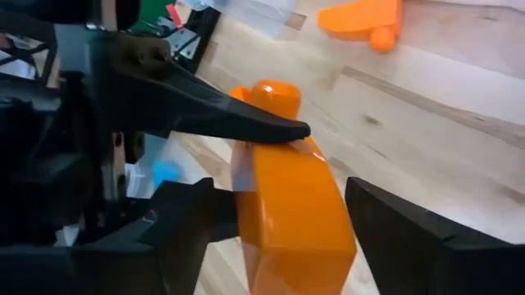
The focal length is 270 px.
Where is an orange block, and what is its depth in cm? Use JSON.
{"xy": [365, 20], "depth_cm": 30.3}
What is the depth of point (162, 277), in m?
0.061
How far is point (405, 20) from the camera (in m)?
0.305
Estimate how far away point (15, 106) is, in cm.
9.2
